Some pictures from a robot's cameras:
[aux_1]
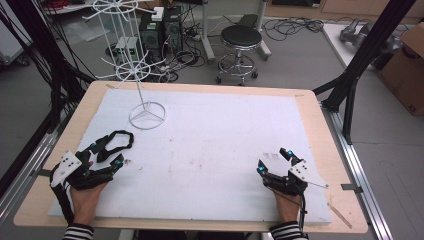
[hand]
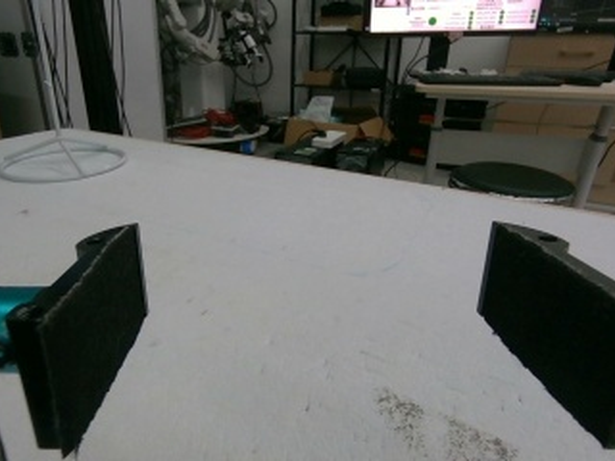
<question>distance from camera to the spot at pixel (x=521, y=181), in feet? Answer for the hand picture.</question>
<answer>3.9</answer>
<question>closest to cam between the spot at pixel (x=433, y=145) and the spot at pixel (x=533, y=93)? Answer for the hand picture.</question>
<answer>spot at pixel (x=533, y=93)</answer>
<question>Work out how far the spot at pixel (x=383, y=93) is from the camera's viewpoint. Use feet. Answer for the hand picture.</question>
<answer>9.7</answer>
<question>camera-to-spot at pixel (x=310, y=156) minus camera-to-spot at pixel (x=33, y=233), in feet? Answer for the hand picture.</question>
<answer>4.5</answer>
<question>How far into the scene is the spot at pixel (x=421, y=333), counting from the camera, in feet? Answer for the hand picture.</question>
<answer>0.7</answer>
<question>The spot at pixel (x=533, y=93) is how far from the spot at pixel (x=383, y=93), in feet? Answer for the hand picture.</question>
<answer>5.8</answer>
